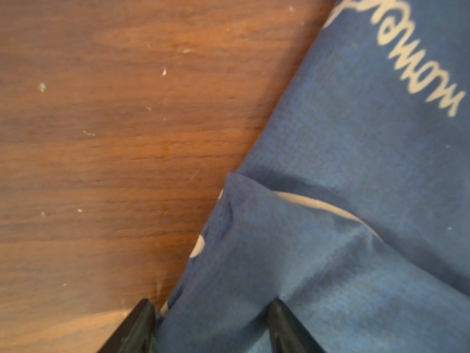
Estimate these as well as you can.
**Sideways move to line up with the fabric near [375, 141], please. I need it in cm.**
right by 7.4

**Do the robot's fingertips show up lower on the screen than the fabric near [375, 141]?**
yes

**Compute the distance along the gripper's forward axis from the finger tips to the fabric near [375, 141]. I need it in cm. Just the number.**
2.4

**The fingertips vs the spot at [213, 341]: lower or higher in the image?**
higher

